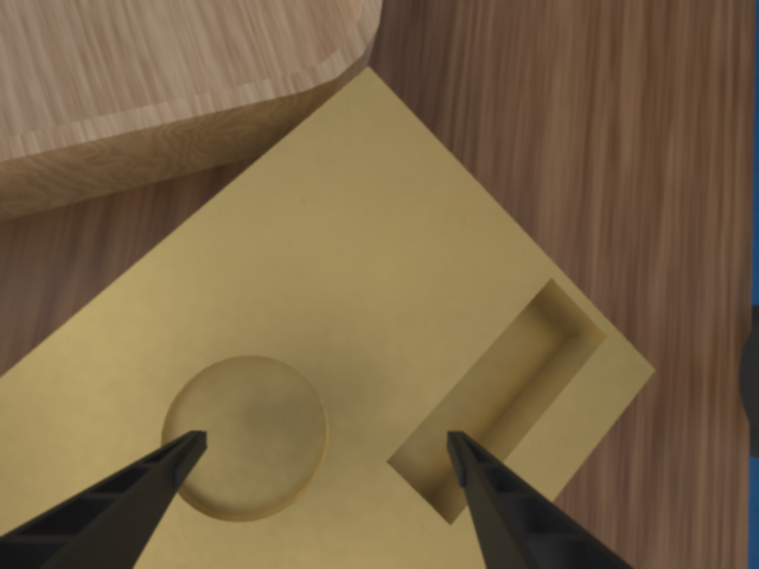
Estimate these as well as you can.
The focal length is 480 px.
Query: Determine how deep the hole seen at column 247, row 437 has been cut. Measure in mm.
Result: Roughly 6 mm.
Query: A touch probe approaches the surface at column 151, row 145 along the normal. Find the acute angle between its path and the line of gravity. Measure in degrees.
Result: Roughly 90 deg.
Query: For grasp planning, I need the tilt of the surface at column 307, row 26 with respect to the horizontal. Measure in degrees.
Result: Roughly 0 deg.
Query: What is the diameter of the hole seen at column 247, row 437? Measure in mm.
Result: Roughly 50 mm.
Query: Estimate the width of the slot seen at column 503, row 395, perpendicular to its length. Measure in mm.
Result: Roughly 30 mm.
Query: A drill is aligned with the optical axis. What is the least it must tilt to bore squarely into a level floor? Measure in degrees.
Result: Roughly 13 deg.
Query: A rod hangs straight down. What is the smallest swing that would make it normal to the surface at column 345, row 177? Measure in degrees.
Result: Roughly 0 deg.
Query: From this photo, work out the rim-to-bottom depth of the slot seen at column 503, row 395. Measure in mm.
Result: Roughly 23 mm.
